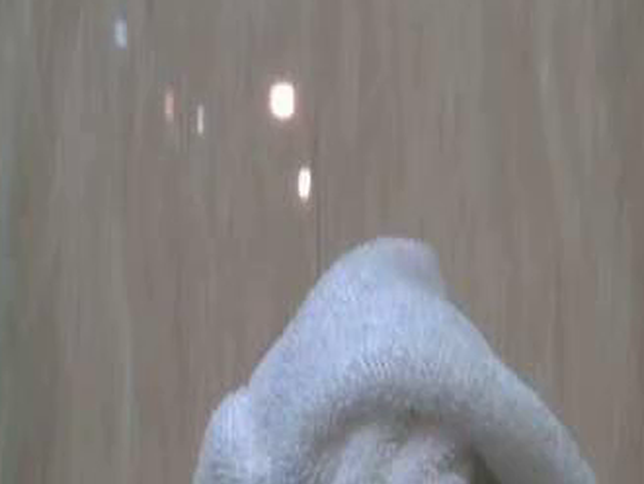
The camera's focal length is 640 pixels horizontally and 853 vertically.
Prompt: Between the point at [549, 258] and the towel at [375, 428], what's the distance in centimetres? Reply in plain English.
Response: A string stretched from the point at [549, 258] to the towel at [375, 428] would measure 17.1 cm.

Prompt: What depth would a depth sensor at the camera report for the point at [611, 223] in centimetres? Reply in plain English.
Response: The camera's distance to the point at [611, 223] comes out to 31.7 cm.

Prompt: Can you tell me whether the towel at [375, 428] or the point at [551, 30] is closer to the camera? Reply in plain English.
Response: Looking at the towel at [375, 428] and the point at [551, 30], the camera sits closer to the towel at [375, 428].

